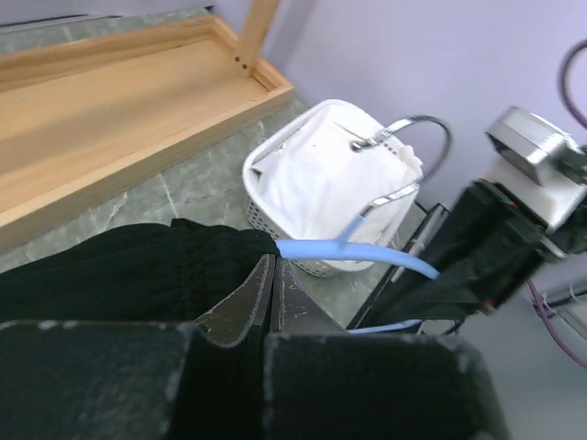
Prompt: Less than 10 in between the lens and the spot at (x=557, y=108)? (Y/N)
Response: N

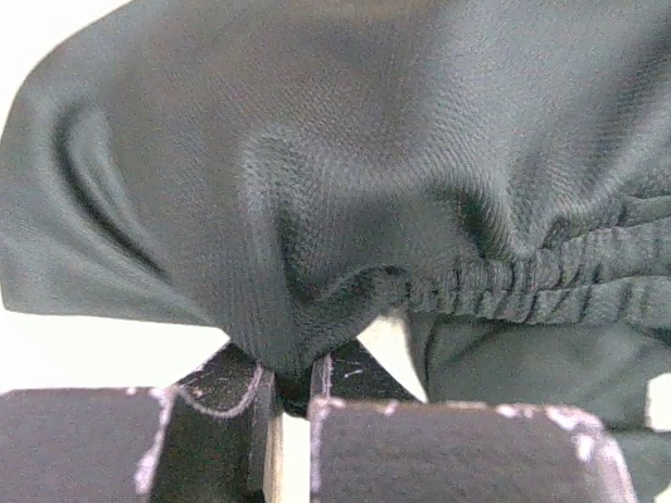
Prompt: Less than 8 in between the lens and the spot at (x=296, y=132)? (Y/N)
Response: Y

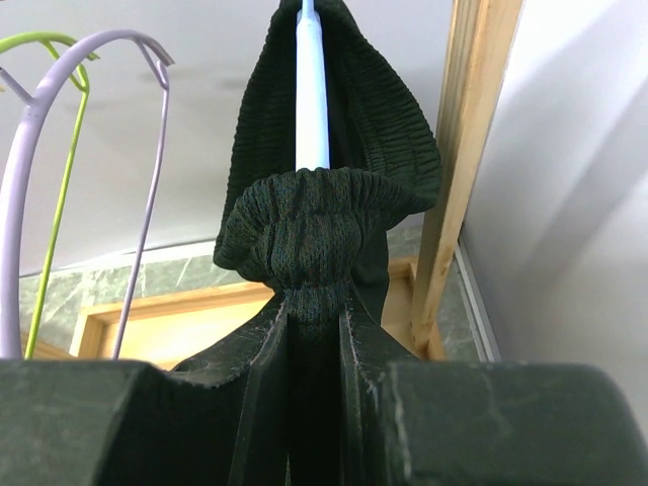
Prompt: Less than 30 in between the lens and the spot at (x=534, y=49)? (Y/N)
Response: Y

